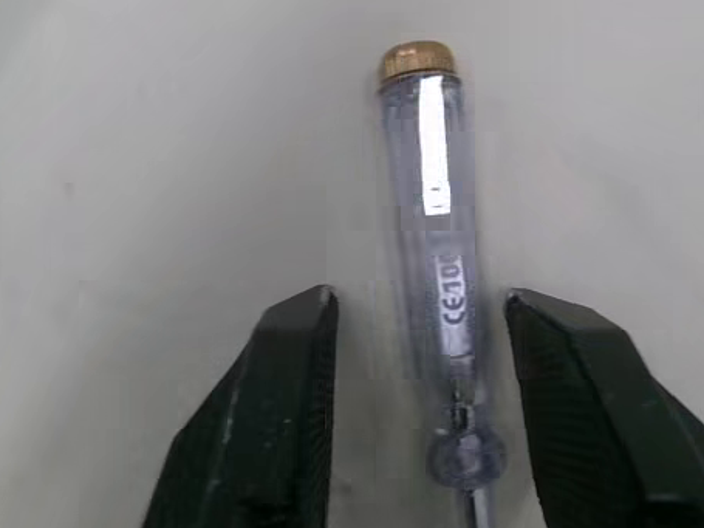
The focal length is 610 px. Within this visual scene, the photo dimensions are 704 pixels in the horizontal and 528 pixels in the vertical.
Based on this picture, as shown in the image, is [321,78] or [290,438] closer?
[290,438]

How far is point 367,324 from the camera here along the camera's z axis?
0.334 feet

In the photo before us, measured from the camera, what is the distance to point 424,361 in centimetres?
10.1

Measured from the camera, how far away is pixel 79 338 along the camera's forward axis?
0.104m

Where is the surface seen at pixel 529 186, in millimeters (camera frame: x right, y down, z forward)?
(31, -13, 103)

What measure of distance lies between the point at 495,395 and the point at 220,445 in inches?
2.11

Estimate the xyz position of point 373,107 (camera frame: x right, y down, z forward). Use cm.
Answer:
(0.4, -2.7, 10.4)

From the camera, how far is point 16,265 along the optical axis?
10.5 centimetres

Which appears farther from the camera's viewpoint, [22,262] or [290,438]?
[22,262]

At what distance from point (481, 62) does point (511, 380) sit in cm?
5.5

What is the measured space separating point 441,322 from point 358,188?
0.027m

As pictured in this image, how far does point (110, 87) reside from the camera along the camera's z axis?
0.349 ft

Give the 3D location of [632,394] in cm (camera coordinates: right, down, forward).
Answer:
(3.1, 1.4, 6.5)

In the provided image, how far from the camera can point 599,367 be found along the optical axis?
6.8cm

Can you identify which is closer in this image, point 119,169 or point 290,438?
point 290,438

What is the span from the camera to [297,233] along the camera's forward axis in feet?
0.339

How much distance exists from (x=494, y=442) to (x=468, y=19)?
0.073 metres

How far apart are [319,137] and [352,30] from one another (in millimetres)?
20

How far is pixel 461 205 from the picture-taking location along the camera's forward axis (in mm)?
101

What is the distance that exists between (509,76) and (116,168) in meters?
0.070

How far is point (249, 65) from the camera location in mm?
105
